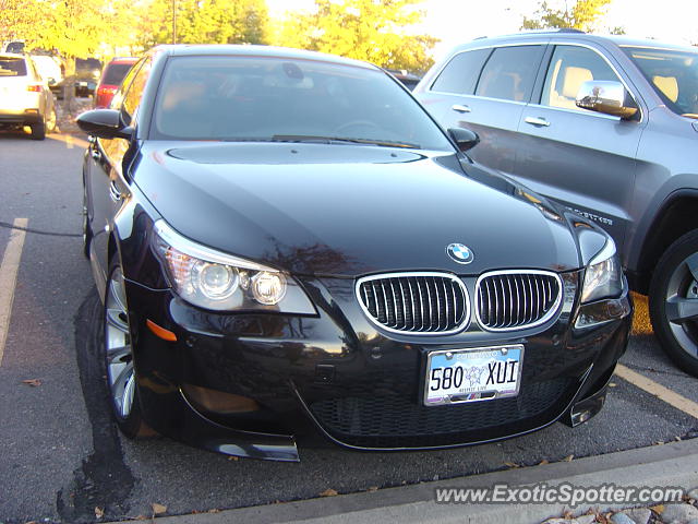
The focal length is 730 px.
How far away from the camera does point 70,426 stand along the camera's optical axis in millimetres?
3066

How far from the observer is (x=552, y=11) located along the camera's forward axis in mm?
27344

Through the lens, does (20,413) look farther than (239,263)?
Yes

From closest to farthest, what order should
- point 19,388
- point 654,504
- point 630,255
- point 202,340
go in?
1. point 202,340
2. point 654,504
3. point 19,388
4. point 630,255

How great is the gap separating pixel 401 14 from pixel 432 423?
145 ft

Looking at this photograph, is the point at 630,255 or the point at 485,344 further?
the point at 630,255

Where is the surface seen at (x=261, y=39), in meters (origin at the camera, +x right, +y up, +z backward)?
(-7.24, 18.31, -60.34)

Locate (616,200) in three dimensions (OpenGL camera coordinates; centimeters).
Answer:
(159, 37, -434)

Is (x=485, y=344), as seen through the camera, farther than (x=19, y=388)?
No

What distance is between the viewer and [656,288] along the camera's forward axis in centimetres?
400

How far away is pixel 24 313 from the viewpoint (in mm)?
4395

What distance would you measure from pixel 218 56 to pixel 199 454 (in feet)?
7.49

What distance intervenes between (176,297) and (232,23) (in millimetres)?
58637

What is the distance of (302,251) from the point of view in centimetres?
245

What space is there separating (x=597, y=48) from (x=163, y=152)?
3.10 meters

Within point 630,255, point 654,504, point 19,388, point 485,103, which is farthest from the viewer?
point 485,103

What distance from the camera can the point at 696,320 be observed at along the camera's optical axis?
389 cm

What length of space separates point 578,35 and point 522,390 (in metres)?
3.46

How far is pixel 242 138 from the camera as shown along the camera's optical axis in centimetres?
362

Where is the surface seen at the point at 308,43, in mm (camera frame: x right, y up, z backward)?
(-2550, 13632, -45594)

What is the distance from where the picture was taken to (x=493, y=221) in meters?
2.80

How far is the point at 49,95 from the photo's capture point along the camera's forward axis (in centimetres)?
1572

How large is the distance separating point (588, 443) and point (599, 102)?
2176 mm
